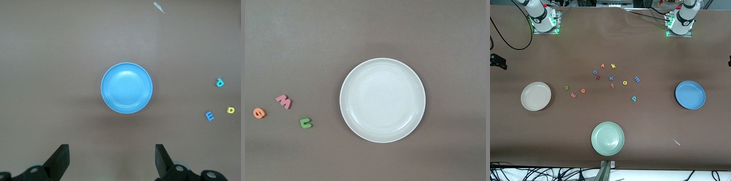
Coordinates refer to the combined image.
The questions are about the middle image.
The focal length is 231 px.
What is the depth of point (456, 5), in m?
0.510
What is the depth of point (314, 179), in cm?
60.1
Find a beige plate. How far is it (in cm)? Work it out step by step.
Position in the image: (382, 99)
Endpoints: (338, 100), (426, 100)
Size in the image = 426 - 338 = 88 px
True size ≈ 20.1 cm
Distance = focal length × true size / size in the image = 231 × 20.1 / 88 = 52.8 cm
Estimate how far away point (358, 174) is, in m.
0.596
